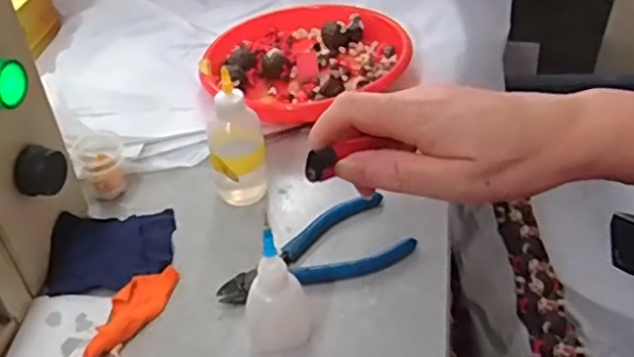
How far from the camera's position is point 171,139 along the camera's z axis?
19.85 inches

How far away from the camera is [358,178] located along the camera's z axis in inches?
13.28

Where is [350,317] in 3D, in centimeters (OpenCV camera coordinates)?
(1.9, 8.2, 38.4)

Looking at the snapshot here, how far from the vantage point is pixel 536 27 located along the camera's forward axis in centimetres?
158.8

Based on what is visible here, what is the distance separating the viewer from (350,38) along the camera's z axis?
0.58 metres

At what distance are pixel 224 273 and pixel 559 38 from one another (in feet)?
4.62

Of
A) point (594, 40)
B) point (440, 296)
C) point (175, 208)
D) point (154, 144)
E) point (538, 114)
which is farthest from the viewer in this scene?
point (594, 40)

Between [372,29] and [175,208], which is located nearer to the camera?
[175,208]

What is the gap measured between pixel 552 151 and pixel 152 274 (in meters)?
0.24

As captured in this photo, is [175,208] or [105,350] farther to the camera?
[175,208]

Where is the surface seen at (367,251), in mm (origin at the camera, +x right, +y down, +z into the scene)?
(32, 47, 424)

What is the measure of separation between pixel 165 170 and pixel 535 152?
278mm

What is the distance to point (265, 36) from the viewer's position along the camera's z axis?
23.86 inches

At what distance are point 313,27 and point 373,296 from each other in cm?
31.2

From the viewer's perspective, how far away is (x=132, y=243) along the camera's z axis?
424 mm

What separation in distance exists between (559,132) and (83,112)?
0.38m

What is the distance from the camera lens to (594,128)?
32.0 centimetres

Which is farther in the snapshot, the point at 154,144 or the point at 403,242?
the point at 154,144

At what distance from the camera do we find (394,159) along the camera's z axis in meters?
0.33

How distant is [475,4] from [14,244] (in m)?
0.51

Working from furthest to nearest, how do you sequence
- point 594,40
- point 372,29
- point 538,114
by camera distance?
point 594,40
point 372,29
point 538,114

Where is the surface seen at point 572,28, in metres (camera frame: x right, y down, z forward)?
(0.607, -0.362, 1.584)

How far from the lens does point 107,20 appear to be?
62.0 centimetres
